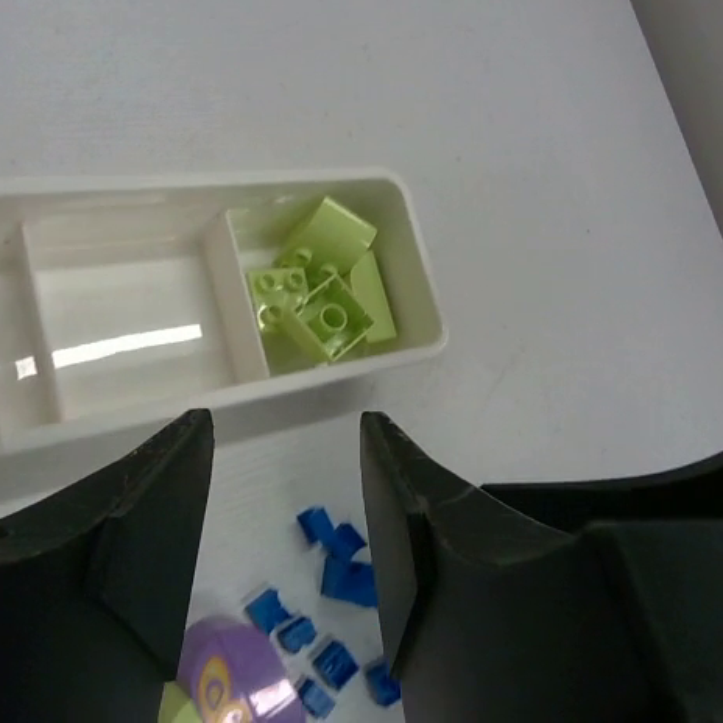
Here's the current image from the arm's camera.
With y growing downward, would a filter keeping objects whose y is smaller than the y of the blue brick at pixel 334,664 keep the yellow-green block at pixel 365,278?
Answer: Yes.
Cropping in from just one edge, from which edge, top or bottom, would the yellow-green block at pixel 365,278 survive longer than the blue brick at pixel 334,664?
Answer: Bottom.
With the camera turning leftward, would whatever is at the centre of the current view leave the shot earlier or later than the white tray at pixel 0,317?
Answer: Earlier.
